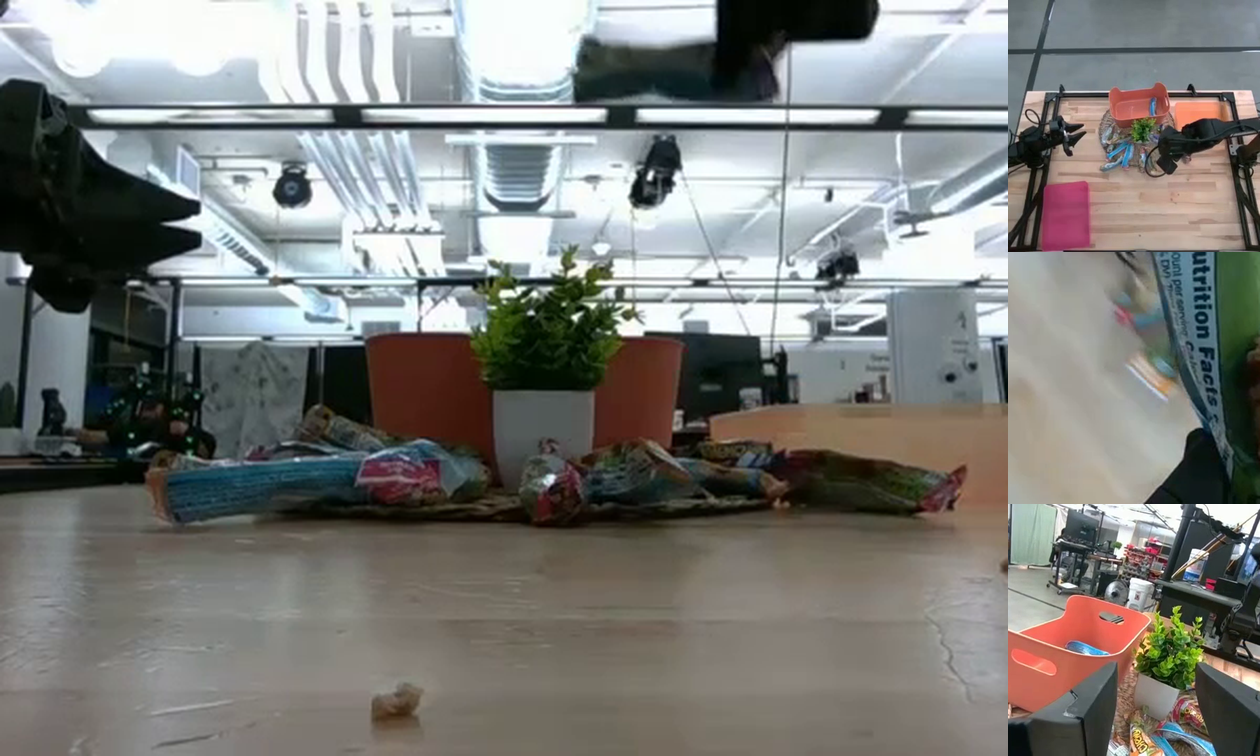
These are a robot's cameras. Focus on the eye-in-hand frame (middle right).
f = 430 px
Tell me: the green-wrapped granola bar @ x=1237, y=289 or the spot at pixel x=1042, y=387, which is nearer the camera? green-wrapped granola bar @ x=1237, y=289
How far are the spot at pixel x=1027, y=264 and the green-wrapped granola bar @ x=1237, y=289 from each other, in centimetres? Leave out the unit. 30.3
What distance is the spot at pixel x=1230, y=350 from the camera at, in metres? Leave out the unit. 0.072
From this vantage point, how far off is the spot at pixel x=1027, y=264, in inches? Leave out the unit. 13.7
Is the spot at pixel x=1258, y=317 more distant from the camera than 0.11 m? no
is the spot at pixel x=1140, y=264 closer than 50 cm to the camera yes
